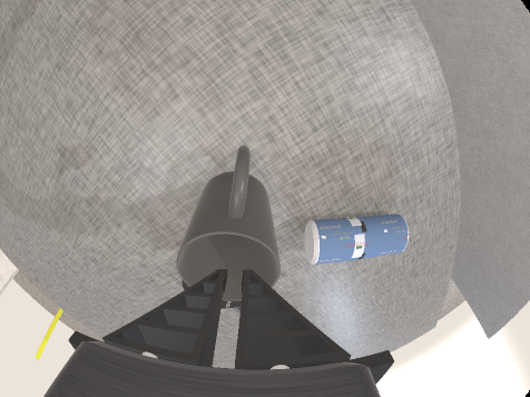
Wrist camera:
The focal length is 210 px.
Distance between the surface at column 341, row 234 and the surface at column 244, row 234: 132 mm
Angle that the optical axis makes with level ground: 60 degrees
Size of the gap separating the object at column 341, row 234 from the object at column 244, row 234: 47 mm
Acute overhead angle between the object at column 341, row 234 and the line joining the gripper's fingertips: 2 degrees
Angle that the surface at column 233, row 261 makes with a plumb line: 0 degrees
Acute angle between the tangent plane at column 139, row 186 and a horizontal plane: 0 degrees
